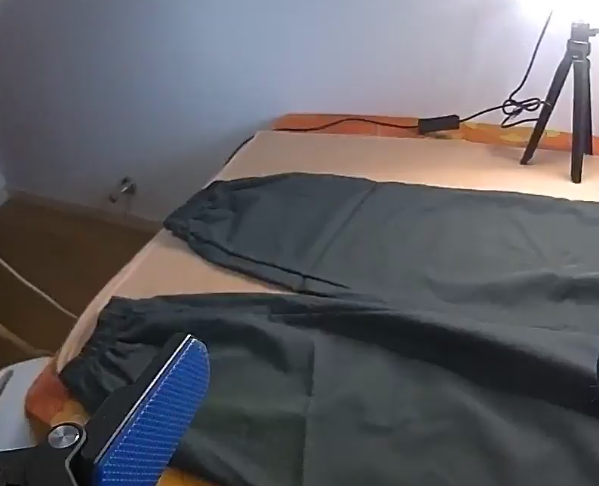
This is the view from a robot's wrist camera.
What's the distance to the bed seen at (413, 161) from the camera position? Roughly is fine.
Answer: 58 cm
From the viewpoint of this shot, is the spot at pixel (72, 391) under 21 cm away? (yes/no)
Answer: no
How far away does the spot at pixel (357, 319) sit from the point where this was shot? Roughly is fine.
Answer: 36 cm
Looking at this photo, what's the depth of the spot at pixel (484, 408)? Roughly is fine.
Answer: 27 cm
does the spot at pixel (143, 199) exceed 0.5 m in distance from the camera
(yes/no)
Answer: yes
